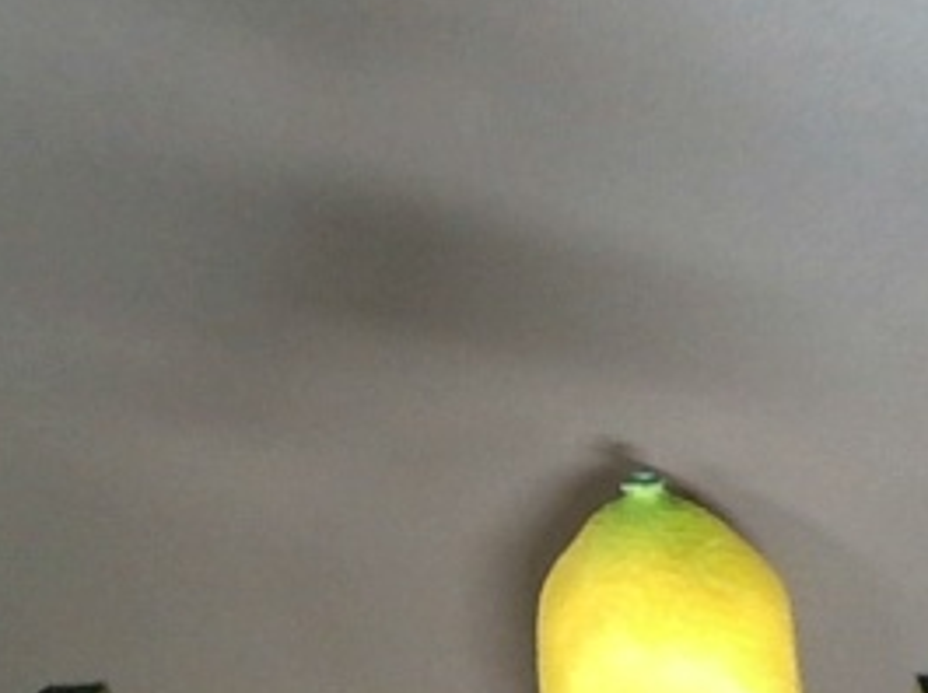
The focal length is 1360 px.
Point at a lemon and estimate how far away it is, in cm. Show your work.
Position in the image: (677, 691)
Edge pixels: (537, 680), (797, 646)
Size in the image = √((797 − 537)² + (680 − 646)²) = 262 px
True size ≈ 5.5 cm
Depth = focal length × true size / size in the image = 1360 × 5.5 / 262 = 28.5 cm
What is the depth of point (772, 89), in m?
0.30
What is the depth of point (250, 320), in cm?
31.5
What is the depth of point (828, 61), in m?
0.30
